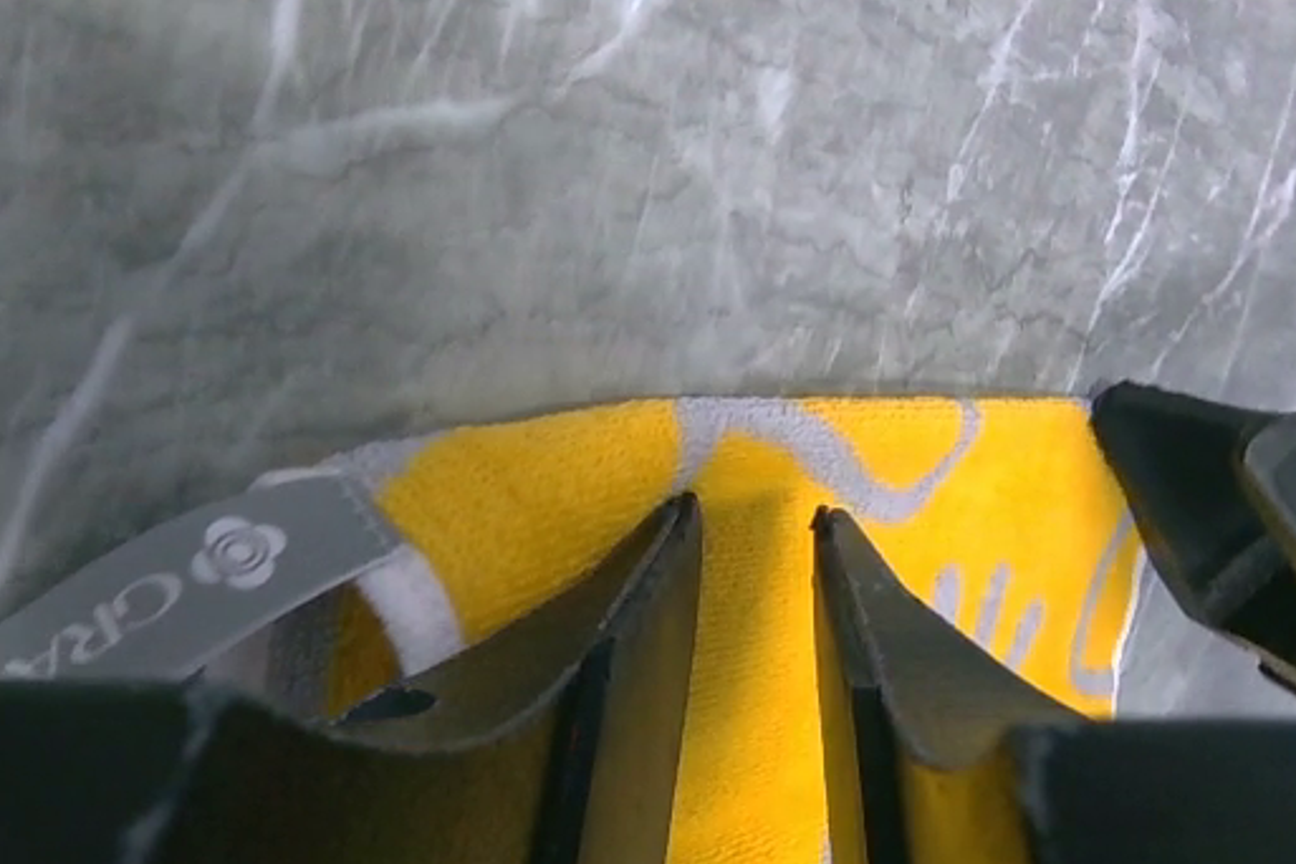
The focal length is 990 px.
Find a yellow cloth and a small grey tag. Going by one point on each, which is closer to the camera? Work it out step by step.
Yellow cloth: pixel (986, 501), depth ~ 21.4 cm
Small grey tag: pixel (233, 564), depth ~ 9.5 cm
Depths: 9.5 < 21.4
Closer to the camera: small grey tag
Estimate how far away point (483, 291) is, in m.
0.123
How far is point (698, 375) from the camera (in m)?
0.152
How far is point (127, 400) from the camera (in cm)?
9.6
